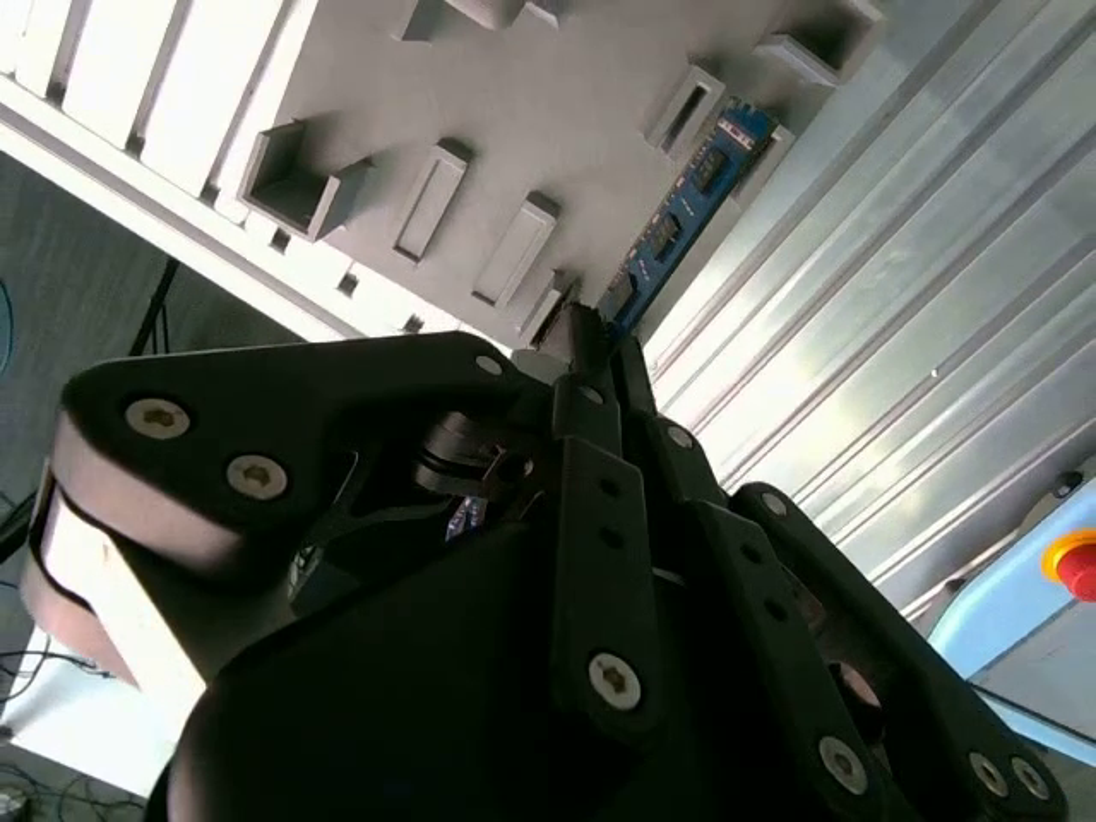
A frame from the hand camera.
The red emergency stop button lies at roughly 34cm from the camera.
